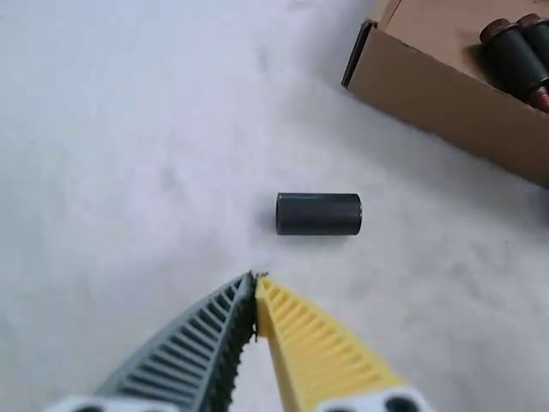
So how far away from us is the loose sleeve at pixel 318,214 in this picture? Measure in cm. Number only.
16
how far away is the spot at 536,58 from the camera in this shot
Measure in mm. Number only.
194
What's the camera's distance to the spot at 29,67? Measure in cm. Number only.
19
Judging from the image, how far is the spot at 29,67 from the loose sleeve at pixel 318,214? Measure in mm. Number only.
160
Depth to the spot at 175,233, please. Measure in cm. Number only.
16
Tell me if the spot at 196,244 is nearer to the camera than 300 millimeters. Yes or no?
Yes.
